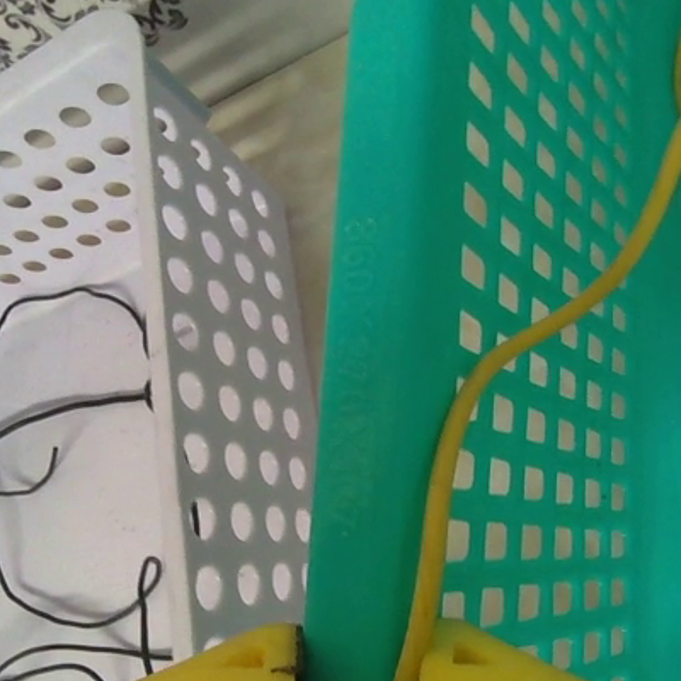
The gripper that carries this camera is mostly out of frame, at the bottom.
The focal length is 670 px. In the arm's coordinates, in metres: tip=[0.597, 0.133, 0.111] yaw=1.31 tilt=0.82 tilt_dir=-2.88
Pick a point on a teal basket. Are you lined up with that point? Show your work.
Teal basket: at (511, 118)
Spot straight below the gripper: (521, 618)
Offset right in the picture ≈ 0.024 m
Offset up in the picture ≈ 0.086 m
Picture right, in the arm's axes = (cos(yaw), sin(yaw)) = (cos(1.31), sin(1.31)) = (0.258, 0.966)
Picture up, in the arm's axes = (-sin(yaw), cos(yaw)) = (-0.966, 0.258)
Move = offset right * picture right + offset up * picture up = 0.024 * (0.258, 0.966) + 0.086 * (-0.966, 0.258) = (-0.077, 0.045) m
Target = tip + move = (0.597, 0.133) + (-0.077, 0.045) = (0.520, 0.178) m
Distance to move = sqrt((-0.077)^2 + 0.045^2) = 0.089 m
Lined up (within 0.02 m)? 0.089 >= 0.02, so no
